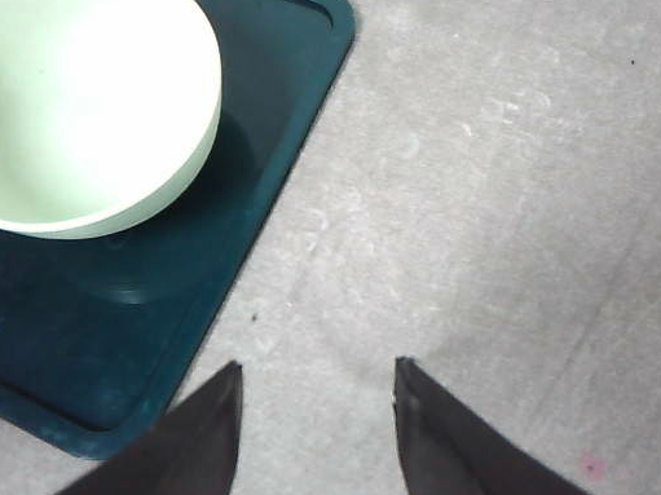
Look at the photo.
Question: Distance of the tray at x=87, y=358 from camera < 60 cm?
Answer: yes

Question: Check whether the distance from the camera to the point at x=565, y=308 is below 10 cm.
Answer: no

Question: camera to the point at x=74, y=446 distance pls
Tell me briefly.
Answer: 25.0 cm or so.

Question: Given the point at x=370, y=385 and the point at x=338, y=54, return the one closer to the camera. Tell me briefly.
Answer: It's the point at x=370, y=385.

Question: How far off is the point at x=432, y=126 from whoever took this picture? Tell me briefly.
Answer: Depth: 30.3 cm.

Question: please estimate depth for the point at x=465, y=74
Tell me briefly.
Answer: 31.2 cm or so.

Question: So how far away from us is the point at x=54, y=129 in this picture? Tell me briefly.
Answer: Somewhere near 29.2 cm.

Question: Between the point at x=338, y=54 and the tray at x=87, y=358, how far is it? Tell me briefly.
Answer: Approximately 19.7 cm.

